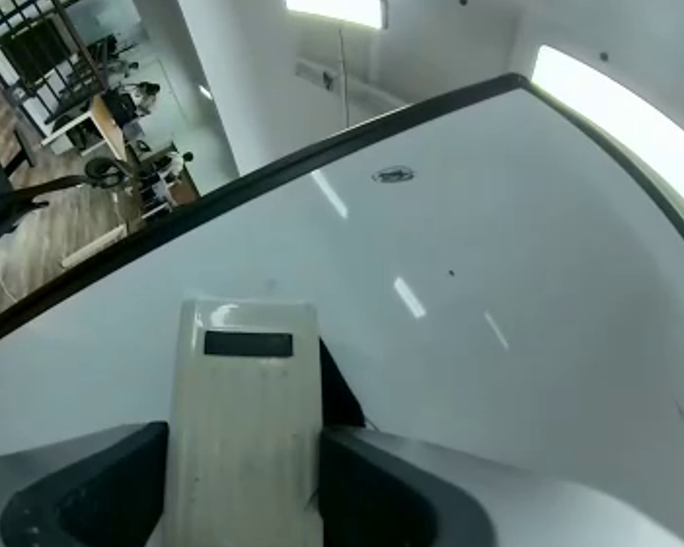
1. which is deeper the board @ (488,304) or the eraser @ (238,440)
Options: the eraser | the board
the board
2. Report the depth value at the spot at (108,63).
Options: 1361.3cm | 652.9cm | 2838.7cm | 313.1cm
313.1cm
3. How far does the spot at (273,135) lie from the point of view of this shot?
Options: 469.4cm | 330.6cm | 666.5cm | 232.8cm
469.4cm
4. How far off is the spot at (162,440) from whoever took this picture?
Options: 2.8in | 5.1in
2.8in
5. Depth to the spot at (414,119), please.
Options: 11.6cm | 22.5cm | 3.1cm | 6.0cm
22.5cm
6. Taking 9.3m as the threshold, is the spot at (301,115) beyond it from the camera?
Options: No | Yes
No
